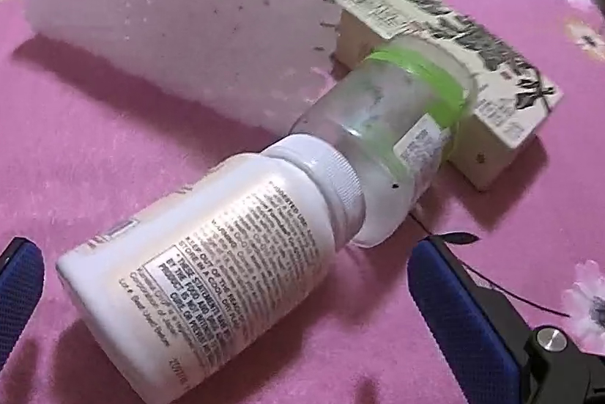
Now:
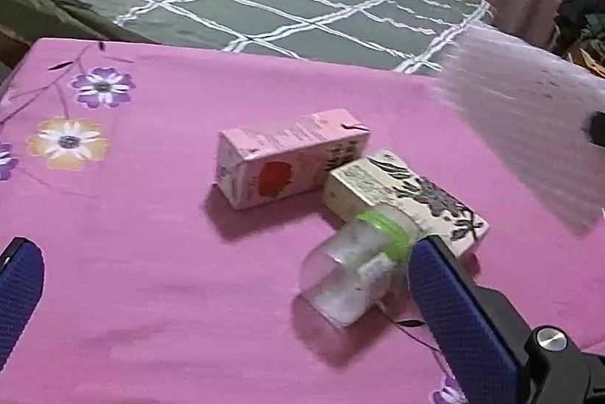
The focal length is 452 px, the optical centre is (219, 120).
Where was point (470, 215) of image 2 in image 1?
[536, 75]
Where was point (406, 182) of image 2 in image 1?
[442, 19]
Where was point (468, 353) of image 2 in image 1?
on the gripper
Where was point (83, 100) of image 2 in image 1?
out of view
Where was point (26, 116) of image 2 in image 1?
out of view
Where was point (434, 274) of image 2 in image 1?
on the gripper
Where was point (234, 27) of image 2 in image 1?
out of view
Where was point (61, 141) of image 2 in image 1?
out of view
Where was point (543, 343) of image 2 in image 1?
on the gripper
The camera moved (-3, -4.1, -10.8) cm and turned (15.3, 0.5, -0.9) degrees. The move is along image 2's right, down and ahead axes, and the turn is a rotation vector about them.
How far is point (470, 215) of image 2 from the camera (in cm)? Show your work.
Same point in image 1: (536, 75)
Lens distortion: too large to triangulate
Depth ≈ 29.5 cm
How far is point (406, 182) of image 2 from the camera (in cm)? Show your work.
Same point in image 1: (442, 19)
Lens distortion: too large to triangulate
Depth ≈ 32.6 cm
